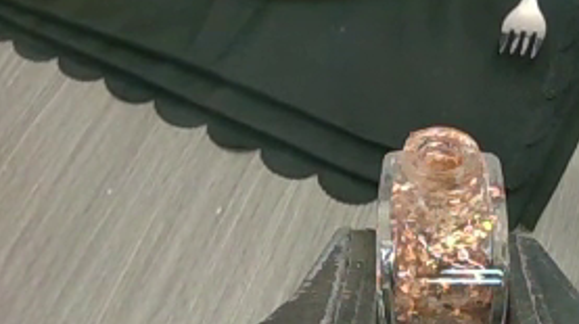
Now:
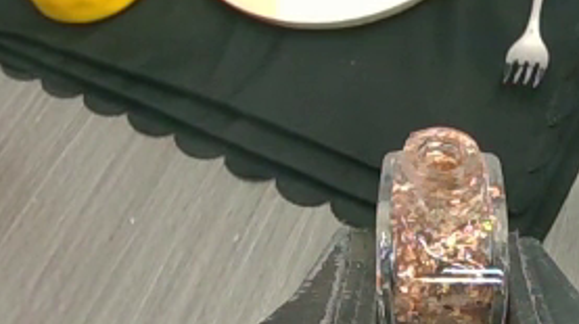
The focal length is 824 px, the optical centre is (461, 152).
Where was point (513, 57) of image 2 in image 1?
[509, 26]
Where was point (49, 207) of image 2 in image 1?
[21, 176]
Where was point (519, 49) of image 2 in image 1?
[515, 18]
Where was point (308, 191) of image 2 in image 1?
[294, 163]
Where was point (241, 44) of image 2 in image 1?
[225, 8]
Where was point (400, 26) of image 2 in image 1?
out of view
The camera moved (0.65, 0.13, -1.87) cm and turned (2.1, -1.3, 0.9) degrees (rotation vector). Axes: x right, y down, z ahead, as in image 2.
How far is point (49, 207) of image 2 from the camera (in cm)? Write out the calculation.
Same point in image 1: (21, 176)
Lens distortion: small
Corrected for the turn = (21, 176) rotated by (-2.1, 1.3, -0.9) degrees = (45, 213)
Disparity in y = 213 - 207 = 6 px, too small to triangulate
Depth: about 48.0 cm
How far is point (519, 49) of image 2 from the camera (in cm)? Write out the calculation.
Same point in image 1: (515, 18)
Lens distortion: small
Corrected for the turn = (515, 18) rotated by (-2.1, 1.3, -0.9) degrees = (532, 48)
Disparity in x = 532 - 519 = 13 px
Pixels from centre = 532 - 461 = 71 px
Depth = (focal length * move right - pixels from centre * move ahead) / disparity = (824 * 0.65 - 71 * (-1.87)) / 13 = (535.6 - (-132.77)) / 13 = 668.37 / 13 = 51.4 cm
